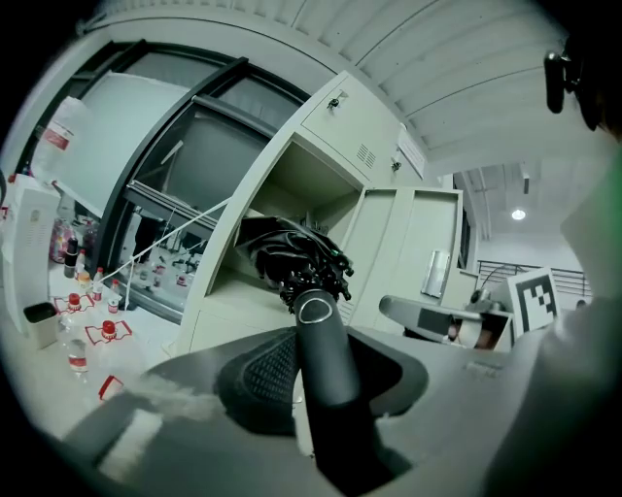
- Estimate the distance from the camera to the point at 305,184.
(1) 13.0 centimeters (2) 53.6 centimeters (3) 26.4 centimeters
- (2)
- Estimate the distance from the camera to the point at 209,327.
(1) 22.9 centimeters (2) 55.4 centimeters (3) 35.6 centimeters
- (1)
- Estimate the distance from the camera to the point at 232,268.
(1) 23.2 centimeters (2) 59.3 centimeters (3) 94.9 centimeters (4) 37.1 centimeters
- (2)
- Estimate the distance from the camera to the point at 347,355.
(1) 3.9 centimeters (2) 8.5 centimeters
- (2)
